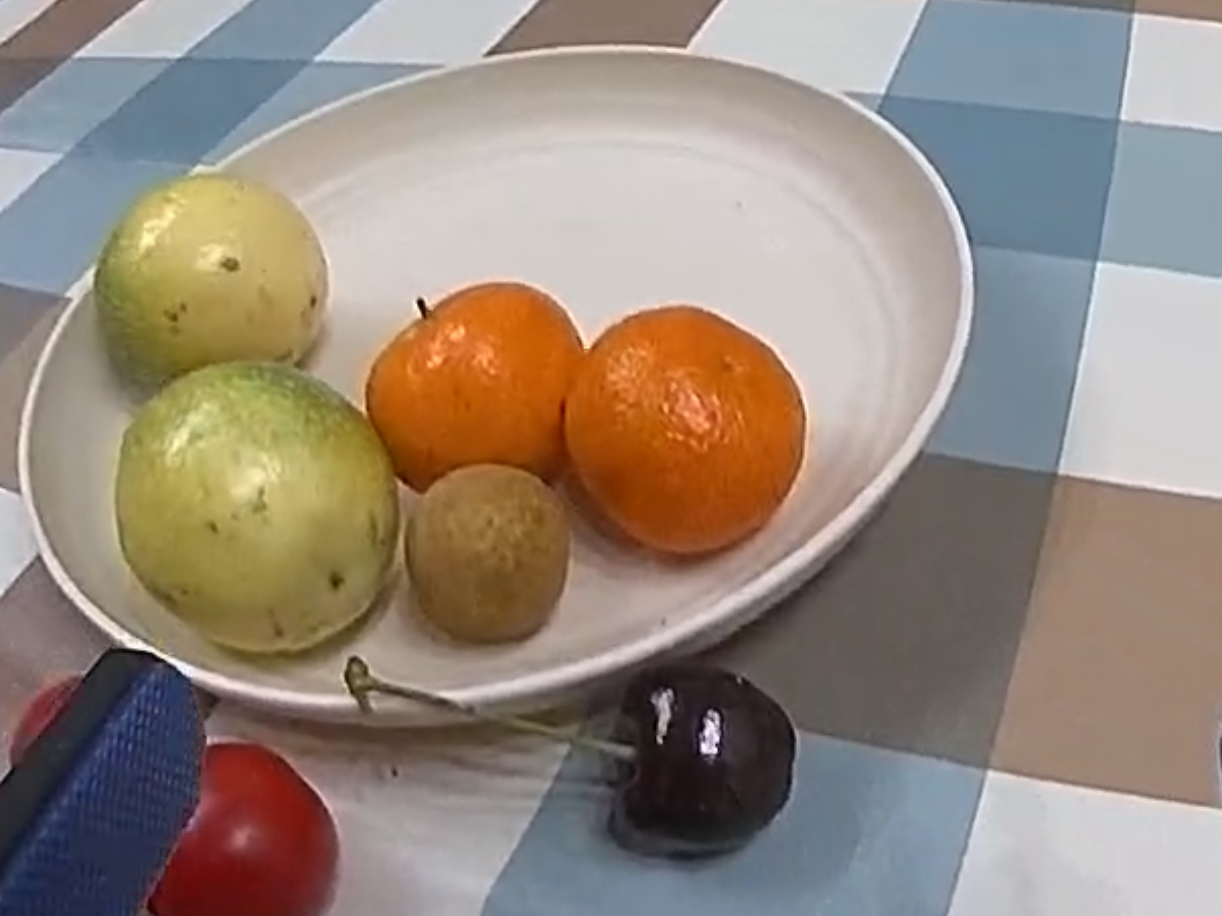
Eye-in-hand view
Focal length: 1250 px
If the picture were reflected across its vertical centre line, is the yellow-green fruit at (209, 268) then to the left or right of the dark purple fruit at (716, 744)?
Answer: right
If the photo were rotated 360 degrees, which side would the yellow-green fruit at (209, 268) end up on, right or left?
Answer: left
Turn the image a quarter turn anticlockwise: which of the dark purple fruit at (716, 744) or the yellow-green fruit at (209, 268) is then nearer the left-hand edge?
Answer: the yellow-green fruit
